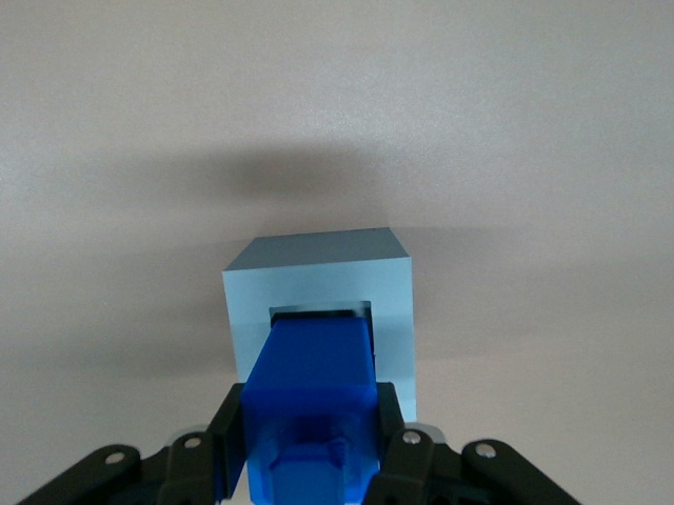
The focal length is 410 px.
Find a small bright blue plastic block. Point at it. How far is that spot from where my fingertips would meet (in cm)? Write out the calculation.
Where the fingertips would meet: at (316, 392), depth ~ 15.5 cm
Small bright blue plastic block: at (310, 391), depth ~ 13.2 cm
Ahead = object depth - fingertip depth = 13.2 - 15.5 = -2.3 cm
Right of the fingertips ~ -0.1 cm
Down from the fingertips ~ -0.8 cm
Total distance = sqrt(ahead**2 + right**2 + down**2) = sqrt((-2.3)**2 + (-0.1)**2 + (-0.8)**2) = 2.4 cm
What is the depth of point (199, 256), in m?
0.273
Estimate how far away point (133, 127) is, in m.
0.255
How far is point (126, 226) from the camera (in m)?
0.268
